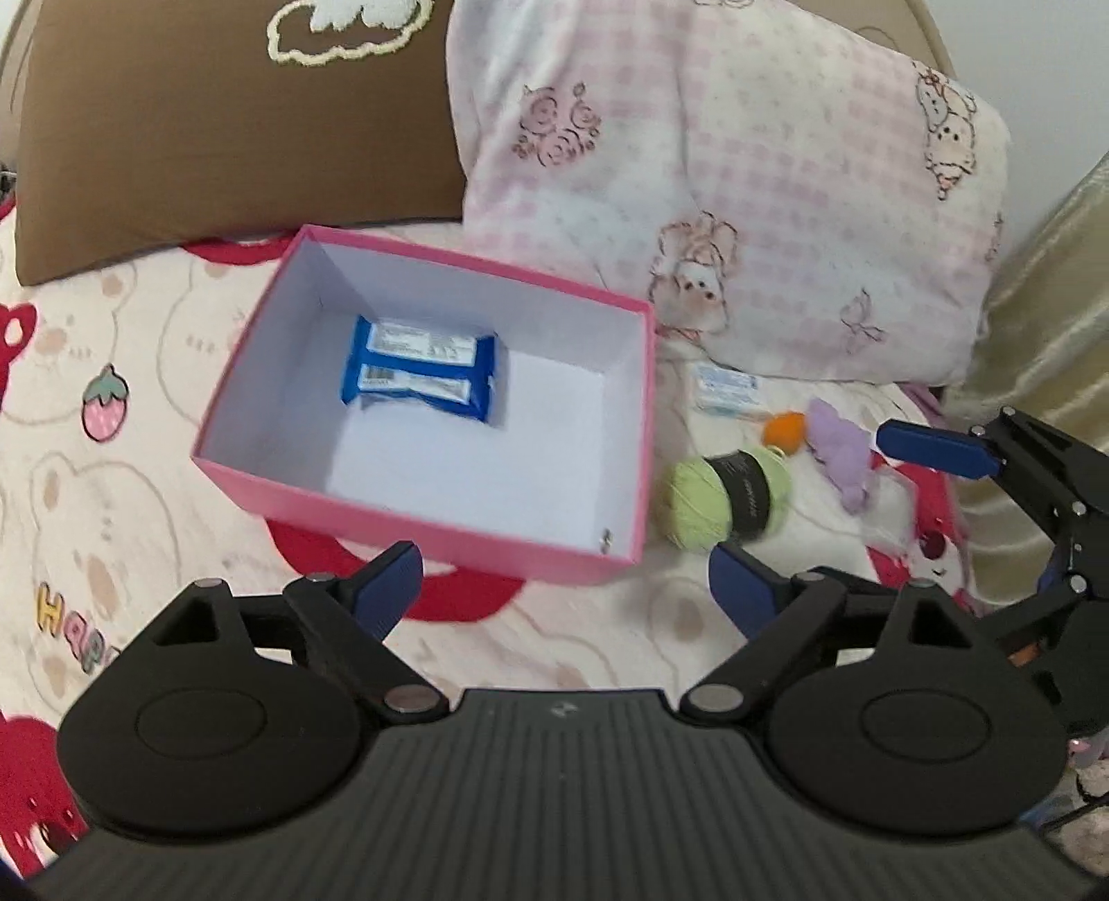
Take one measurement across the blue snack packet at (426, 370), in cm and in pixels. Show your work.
Physical span ≈ 12.2 cm
Edge pixels: (348, 359), (493, 380)
Span in pixels = √((493 - 348)² + (380 - 359)²) = 147 px
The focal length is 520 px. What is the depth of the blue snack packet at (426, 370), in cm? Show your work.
Distance from the camera = focal length × physical span / span in pixels = 520 × 12.2 / 147 = 43.2 cm
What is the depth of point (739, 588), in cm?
12.1
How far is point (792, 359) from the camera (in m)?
0.510
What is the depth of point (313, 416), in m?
0.395
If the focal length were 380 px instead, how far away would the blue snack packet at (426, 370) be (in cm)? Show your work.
Distance from the camera = focal length × physical span / span in pixels = 380 × 12.2 / 147 = 31.5 cm
